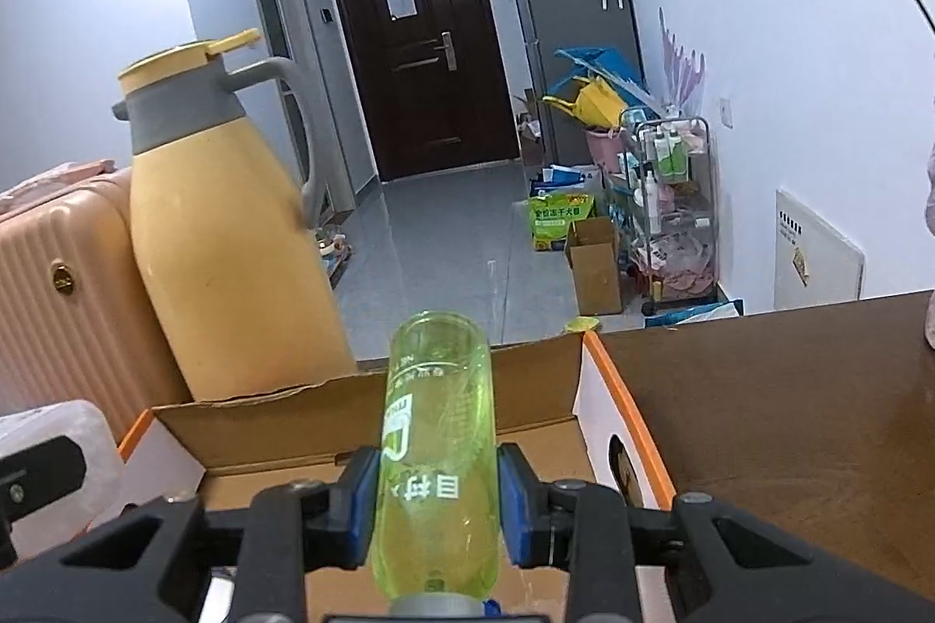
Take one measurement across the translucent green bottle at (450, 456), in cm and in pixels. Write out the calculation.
Actual size ~ 2.6 cm
Edges: (381, 456), (495, 456)
Size in the image = 495 - 381 = 114 px
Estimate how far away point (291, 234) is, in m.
0.406
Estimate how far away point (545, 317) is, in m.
2.272
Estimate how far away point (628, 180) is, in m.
2.123
